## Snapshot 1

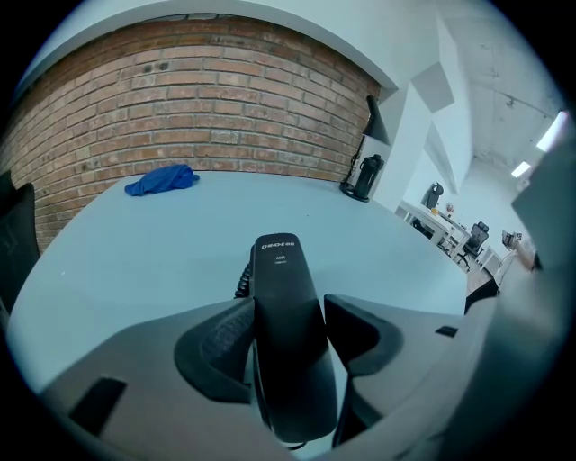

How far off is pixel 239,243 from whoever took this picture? Approx. 221 millimetres.
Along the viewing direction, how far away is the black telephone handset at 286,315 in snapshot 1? Approx. 84 millimetres.
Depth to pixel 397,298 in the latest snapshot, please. Approx. 181 millimetres.
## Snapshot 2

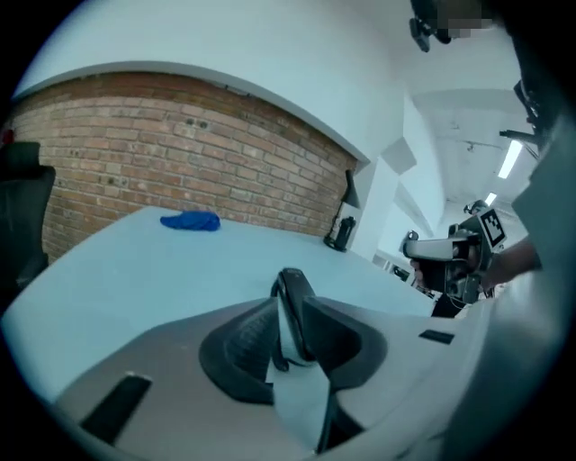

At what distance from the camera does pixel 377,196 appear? Approx. 925 millimetres.
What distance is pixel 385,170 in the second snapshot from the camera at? Approx. 884 millimetres.
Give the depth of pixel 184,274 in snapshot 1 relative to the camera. Approx. 151 millimetres.
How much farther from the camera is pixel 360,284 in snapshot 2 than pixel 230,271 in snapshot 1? 264 millimetres.
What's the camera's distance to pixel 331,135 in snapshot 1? Approx. 612 millimetres.
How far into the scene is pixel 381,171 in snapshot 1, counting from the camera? Approx. 649 millimetres.
